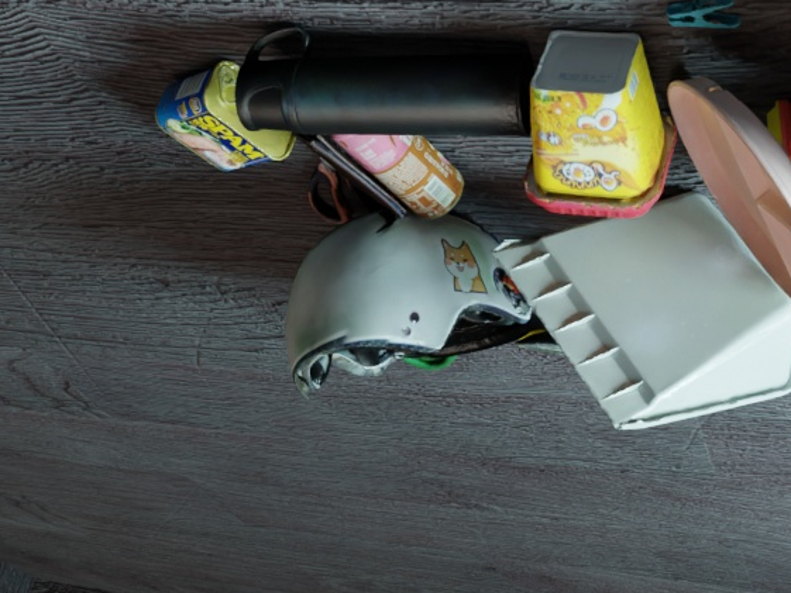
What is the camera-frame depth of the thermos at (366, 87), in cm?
107.0
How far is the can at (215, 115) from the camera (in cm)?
118.9
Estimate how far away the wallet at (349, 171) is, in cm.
118.1
